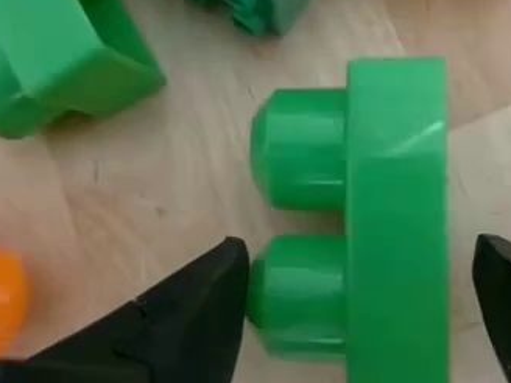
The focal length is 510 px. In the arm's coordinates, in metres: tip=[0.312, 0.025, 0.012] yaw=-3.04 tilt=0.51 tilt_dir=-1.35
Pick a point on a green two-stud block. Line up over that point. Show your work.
Green two-stud block: at (371, 220)
Spot straight below the gripper: (359, 254)
Error right in the picture ≈ 0.002 m
Error up in the picture ≈ 0.007 m
Picture right, in the arm's axes = (cos(yaw), sin(yaw)) = (cos(-3.04), sin(-3.04)) = (-0.995, -0.101)
Picture up, in the arm's axes = (-sin(yaw), cos(yaw)) = (0.101, -0.995)
Move = error right * picture right + error up * picture up = 0.002 * (-0.995, -0.101) + 0.007 * (0.101, -0.995) = (-0.001, -0.007) m
Goal = tip + move = (0.312, 0.025) + (-0.001, -0.007) = (0.311, 0.018) m
Distance to move = sqrt((-0.001)^2 + (-0.007)^2) = 0.007 m
Lined up to begin with (within 0.02 m)? 0.007 < 0.02, so yes
